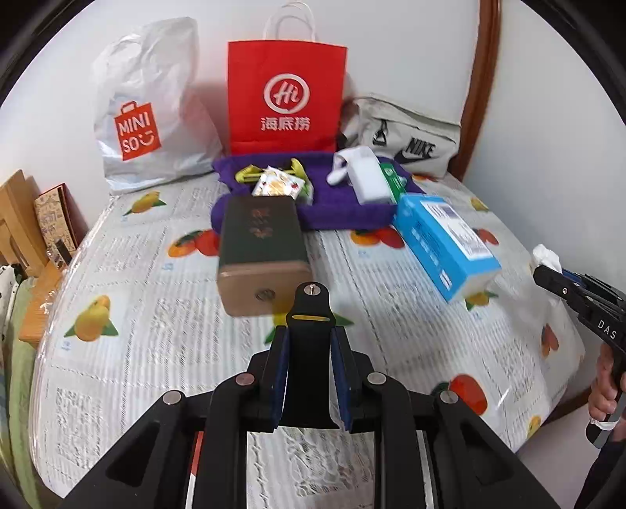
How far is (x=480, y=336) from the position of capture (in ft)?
0.754

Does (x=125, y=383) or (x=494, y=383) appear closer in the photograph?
(x=125, y=383)

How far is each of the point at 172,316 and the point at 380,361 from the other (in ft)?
0.687

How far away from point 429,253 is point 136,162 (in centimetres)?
49.6

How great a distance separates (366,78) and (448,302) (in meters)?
0.573

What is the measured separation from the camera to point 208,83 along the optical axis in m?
0.384

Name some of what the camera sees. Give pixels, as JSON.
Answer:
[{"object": "wad", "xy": [544, 255]}]

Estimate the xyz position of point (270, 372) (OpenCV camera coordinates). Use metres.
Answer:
(-0.013, 0.035, 0.078)

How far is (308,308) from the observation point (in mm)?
135

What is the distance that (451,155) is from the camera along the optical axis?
1.669ft

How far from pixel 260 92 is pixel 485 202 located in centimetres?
73.5

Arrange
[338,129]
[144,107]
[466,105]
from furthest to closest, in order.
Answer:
[466,105], [338,129], [144,107]

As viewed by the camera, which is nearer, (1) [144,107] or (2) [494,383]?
(2) [494,383]

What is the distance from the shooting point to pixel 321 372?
0.373 ft

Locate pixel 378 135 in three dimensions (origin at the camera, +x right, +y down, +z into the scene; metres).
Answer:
(0.157, -0.306, 0.461)

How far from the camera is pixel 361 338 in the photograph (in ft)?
0.731

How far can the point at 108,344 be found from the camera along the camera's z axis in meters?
0.176

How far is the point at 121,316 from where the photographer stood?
0.661 ft
